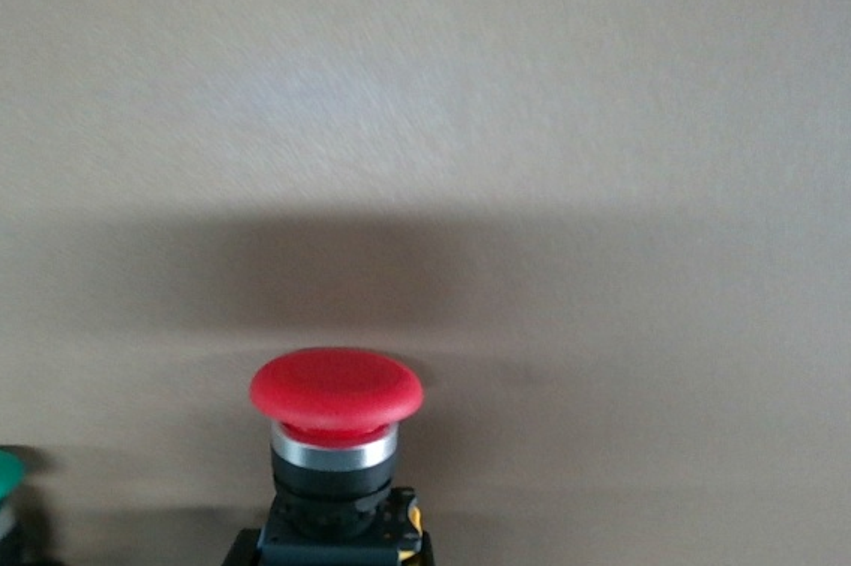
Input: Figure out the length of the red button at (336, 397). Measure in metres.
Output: Around 0.037 metres
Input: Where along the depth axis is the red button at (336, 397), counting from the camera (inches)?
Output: Around 4.8 inches
